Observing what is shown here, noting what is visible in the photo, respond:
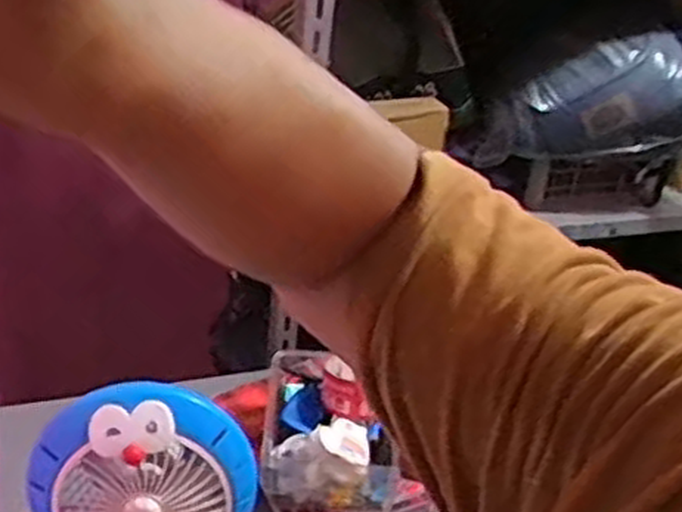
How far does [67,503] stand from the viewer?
3.069 feet

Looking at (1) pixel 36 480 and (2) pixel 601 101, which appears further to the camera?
(2) pixel 601 101

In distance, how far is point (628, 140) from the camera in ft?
5.201

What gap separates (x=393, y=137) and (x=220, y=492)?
2.207 ft

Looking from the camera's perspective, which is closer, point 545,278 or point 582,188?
point 545,278

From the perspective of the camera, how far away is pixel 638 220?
5.688 ft

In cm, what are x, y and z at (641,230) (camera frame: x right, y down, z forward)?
(57.9, -4.8, 175.5)

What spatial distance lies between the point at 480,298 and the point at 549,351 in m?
0.032

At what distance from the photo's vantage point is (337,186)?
354 mm

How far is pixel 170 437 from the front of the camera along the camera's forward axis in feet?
3.009

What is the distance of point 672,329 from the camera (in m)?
0.311

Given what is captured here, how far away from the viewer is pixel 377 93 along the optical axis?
1.465 metres

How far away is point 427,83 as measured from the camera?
1486mm

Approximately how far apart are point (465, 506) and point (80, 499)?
2.240 feet

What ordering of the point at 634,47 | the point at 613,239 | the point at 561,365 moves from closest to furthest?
the point at 561,365 → the point at 634,47 → the point at 613,239

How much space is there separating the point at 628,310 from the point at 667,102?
1.319 meters

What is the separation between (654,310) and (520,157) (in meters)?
1.328

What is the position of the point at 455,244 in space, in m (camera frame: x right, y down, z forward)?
(0.045, -0.005, 0.355)

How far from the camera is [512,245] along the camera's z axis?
0.359 metres

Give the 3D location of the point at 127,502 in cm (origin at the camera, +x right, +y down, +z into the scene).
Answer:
(-22.4, 25.9, 93.4)

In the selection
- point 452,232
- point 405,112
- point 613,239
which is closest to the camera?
point 452,232

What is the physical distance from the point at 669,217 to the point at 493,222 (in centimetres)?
149.6

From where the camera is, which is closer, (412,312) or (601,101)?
(412,312)
